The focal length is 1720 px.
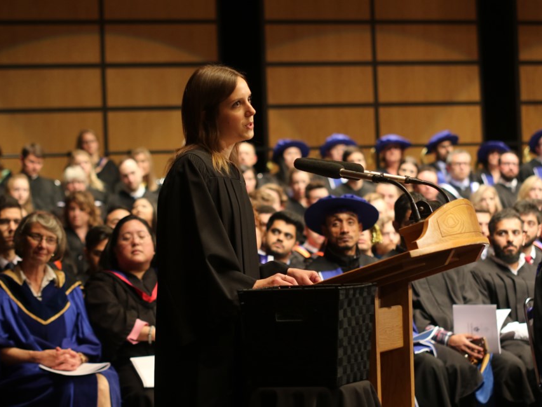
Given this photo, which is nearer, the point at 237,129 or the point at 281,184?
the point at 237,129

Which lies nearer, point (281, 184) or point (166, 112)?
point (281, 184)

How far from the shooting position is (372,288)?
5.50 metres

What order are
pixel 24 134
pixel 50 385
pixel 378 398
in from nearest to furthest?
1. pixel 378 398
2. pixel 50 385
3. pixel 24 134

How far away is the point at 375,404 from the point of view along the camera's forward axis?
546 centimetres

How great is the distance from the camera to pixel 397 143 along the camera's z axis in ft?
64.3

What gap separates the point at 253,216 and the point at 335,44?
61.3 feet

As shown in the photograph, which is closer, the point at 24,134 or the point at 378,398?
the point at 378,398

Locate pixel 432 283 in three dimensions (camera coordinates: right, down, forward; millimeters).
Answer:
(1188, 592, 12686)

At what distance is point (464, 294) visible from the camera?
13.0m

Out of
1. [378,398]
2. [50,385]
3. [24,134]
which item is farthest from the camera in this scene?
[24,134]

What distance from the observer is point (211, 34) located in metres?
23.8

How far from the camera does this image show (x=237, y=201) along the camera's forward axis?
5.84 metres

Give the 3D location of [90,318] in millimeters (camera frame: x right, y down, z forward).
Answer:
(-1166, 741, 11134)

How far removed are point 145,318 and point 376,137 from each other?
13988mm

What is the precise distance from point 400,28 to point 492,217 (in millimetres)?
11814

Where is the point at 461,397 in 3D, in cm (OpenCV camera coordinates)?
(127, 130, 1151)

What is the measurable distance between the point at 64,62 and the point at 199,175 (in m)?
17.8

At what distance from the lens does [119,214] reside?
1393 centimetres

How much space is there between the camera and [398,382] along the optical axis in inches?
247

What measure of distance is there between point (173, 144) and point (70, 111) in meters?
1.60

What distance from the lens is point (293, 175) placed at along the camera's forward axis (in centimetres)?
1761

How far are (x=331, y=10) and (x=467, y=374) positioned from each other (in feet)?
45.2
